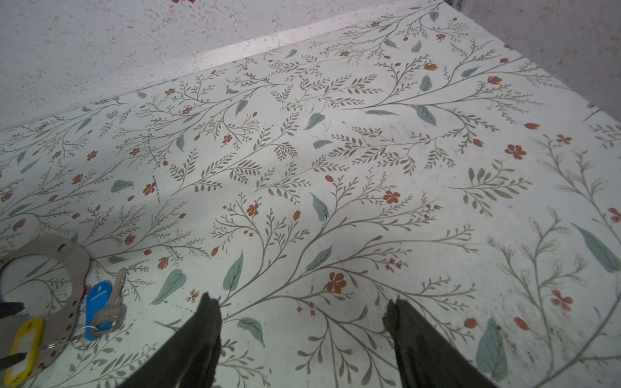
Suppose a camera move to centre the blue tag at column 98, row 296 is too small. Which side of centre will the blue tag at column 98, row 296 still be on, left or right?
left

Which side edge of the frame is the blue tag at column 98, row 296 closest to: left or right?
left

